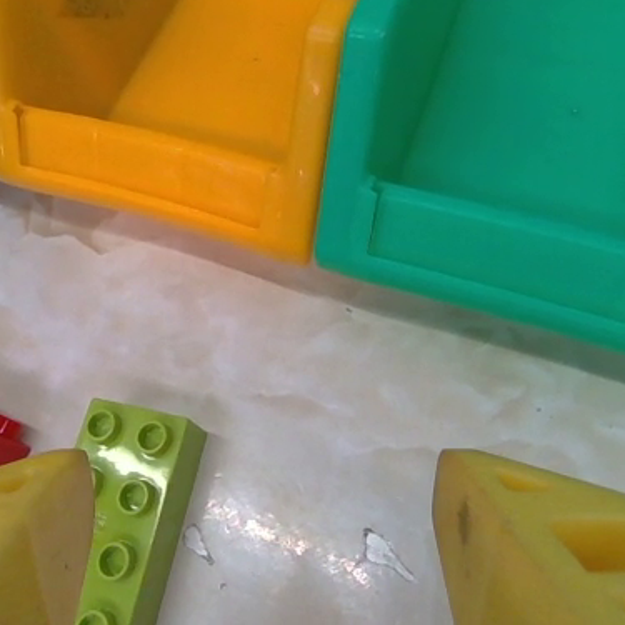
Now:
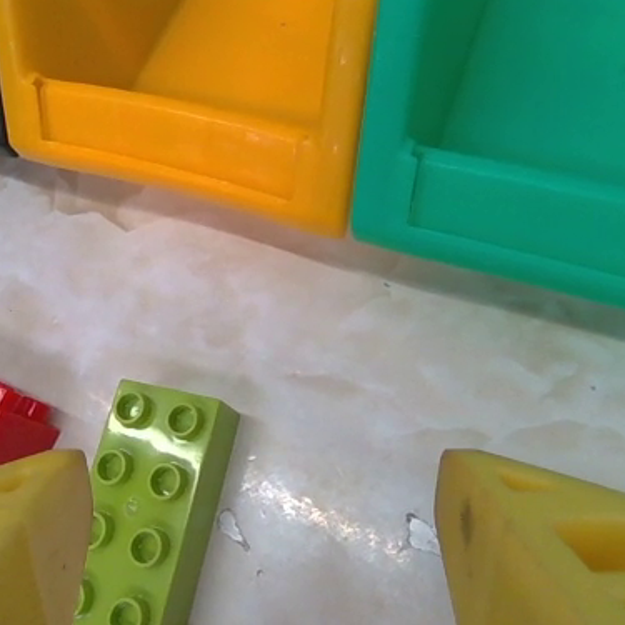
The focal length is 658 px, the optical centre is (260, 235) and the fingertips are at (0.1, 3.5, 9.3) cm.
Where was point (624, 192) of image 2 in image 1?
[566, 229]
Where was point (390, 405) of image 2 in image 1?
[350, 425]
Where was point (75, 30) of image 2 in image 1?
[55, 60]
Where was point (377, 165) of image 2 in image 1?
[340, 199]
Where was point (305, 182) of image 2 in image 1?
[273, 212]
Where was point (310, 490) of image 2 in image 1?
[273, 506]
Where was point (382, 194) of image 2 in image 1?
[344, 225]
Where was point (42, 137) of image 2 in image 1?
[21, 162]
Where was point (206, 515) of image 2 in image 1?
[172, 530]
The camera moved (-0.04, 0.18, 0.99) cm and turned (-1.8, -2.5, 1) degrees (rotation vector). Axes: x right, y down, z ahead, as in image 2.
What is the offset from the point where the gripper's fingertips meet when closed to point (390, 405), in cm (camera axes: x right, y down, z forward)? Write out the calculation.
Match in image 1: (350, 425)
Lens distortion: small
Without the rotation = (350, 425) rotated by (1.8, 2.5, -1) degrees = (382, 402)
Parallax in x = 382 - 390 = -8 px, too small to triangulate
Depth by eye ≈ 18.4 cm
Right of the camera = (x - centre x) · depth / focal length = (390 - 260) · 18.4 / 658 = 3.6 cm
Down from the camera = (y - centre y) · depth / focal length = (405 - 235) · 18.4 / 658 = 4.8 cm
Offset = (right, down, depth) - fingertips = (3.6, 4.8, 18.4) - (0.1, 3.5, 9.3) = (3.5, 1.3, 9.1) cm
Would the fingertips close on that exact spot? no
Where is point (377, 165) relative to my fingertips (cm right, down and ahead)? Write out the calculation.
Match in image 1: (340, 199)
Lens distortion: small, but the parallax is too slight for a reliable depth
Depth by eye ≈ 16.3 cm
Right of the camera = (x - centre x) · depth / focal length = (377 - 260) · 16.3 / 658 = 2.9 cm
Down from the camera = (y - centre y) · depth / focal length = (165 - 235) · 16.3 / 658 = -1.7 cm
Offset = (right, down, depth) - fingertips = (2.9, -1.7, 16.3) - (0.1, 3.5, 9.3) = (2.8, -5.2, 7.0) cm
Would the fingertips close on that exact spot? no
